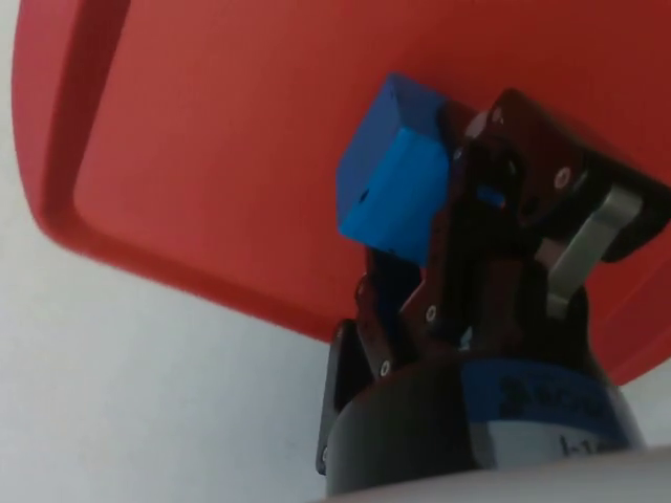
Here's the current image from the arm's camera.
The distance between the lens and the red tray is 32.8 centimeters.
